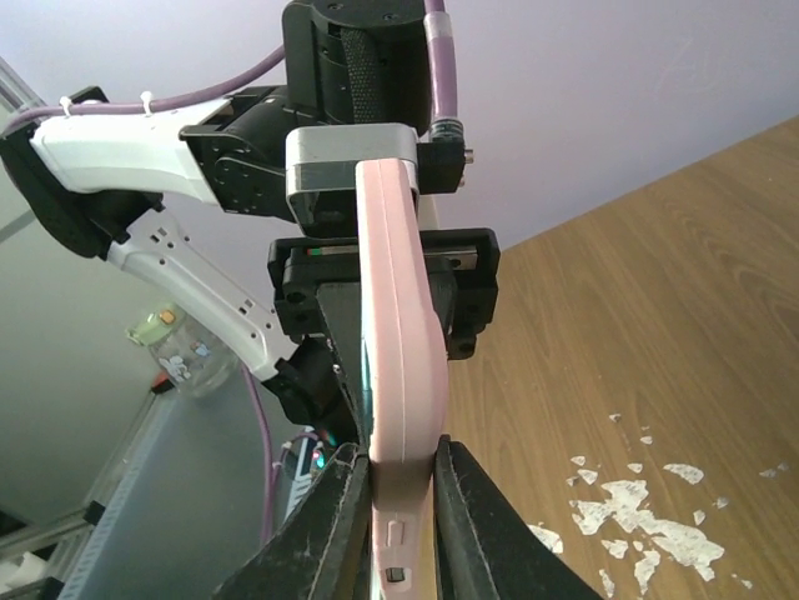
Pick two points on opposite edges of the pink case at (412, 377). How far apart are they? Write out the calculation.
Actual span ≈ 1.3 cm
Endpoints: (371, 380), (447, 376)
Apparent span = √((447 - 371)² + (380 - 376)²) = 76 px
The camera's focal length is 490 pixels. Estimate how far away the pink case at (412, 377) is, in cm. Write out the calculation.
Depth = focal length · actual span / apparent span = 490 · 1.3 / 76 = 8.4 cm
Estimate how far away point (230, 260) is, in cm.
83.0
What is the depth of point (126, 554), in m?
0.65
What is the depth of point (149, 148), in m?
0.32
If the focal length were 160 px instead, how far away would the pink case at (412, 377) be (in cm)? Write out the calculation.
Depth = focal length · actual span / apparent span = 160 · 1.3 / 76 = 2.7 cm
